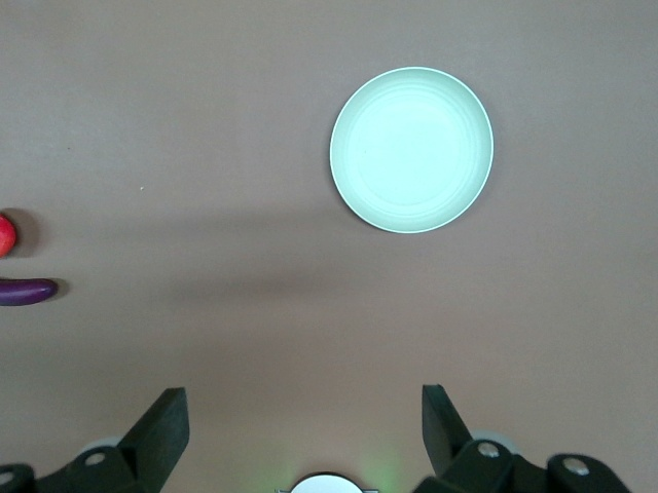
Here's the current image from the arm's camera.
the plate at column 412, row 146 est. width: 225 mm
